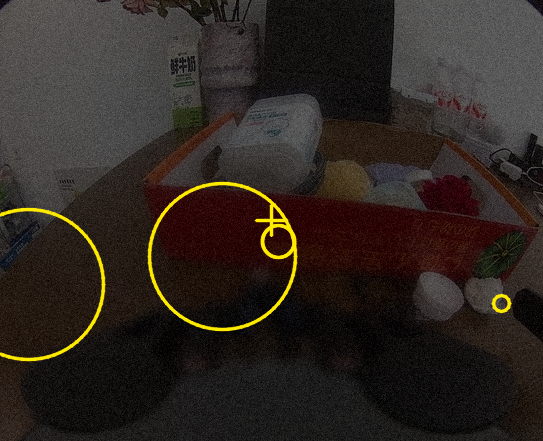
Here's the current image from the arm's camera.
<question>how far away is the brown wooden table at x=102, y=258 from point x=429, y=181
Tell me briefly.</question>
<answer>Around 12.1 inches, point to point.</answer>
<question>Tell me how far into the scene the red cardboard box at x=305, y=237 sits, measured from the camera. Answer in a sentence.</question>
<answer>It's roughly 6.3 inches from the lens.</answer>
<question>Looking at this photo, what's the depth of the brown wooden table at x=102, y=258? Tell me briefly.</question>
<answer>7.8 inches or so.</answer>
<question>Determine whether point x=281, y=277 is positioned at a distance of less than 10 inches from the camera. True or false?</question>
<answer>true</answer>
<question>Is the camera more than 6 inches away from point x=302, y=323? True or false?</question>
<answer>false</answer>
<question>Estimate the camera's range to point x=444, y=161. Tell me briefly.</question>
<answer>11.6 inches or so.</answer>
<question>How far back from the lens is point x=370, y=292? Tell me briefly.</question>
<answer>6.7 inches or so.</answer>
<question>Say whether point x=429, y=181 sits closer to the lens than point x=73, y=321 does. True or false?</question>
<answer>false</answer>
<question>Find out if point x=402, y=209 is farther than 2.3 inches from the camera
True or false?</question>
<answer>true</answer>
